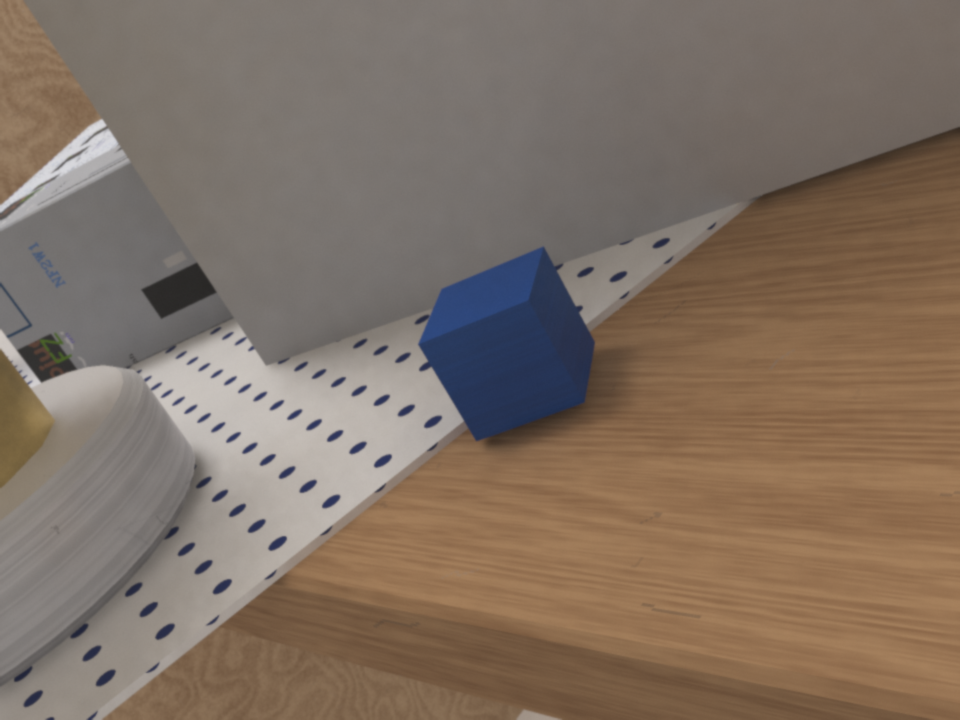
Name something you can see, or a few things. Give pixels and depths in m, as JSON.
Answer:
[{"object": "cube", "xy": [509, 345], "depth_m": 0.281}]

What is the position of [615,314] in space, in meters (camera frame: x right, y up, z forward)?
(0.035, 0.012, 0.323)

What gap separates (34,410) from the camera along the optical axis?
34.7 cm

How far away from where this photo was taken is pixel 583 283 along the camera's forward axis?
34.5 centimetres

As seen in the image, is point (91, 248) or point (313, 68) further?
point (91, 248)

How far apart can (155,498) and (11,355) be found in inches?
13.58

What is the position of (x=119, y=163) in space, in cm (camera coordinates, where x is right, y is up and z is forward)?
(-13.7, 7.5, 47.2)

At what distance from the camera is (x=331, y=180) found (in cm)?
37.3

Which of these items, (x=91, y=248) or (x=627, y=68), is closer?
(x=627, y=68)

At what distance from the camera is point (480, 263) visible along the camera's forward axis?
1.228 ft

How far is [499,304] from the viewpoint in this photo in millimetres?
281

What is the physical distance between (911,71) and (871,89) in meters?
0.010

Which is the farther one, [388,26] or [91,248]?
[91,248]

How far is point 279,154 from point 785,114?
149 mm

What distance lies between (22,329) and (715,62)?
1.027ft

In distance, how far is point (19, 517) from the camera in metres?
0.305

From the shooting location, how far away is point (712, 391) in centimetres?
26.6

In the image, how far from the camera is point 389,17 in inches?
13.37
